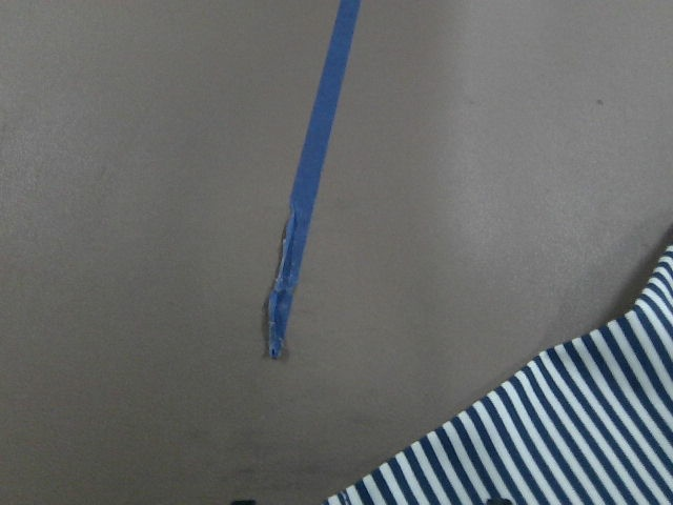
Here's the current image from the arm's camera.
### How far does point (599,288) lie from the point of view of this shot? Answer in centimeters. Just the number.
18.6

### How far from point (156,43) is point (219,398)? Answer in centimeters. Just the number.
16.3

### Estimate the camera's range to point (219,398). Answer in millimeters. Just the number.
163

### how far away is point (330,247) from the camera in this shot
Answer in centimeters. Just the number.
18.7

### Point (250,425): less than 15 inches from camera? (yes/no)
yes

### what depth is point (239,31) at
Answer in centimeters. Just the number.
23.0

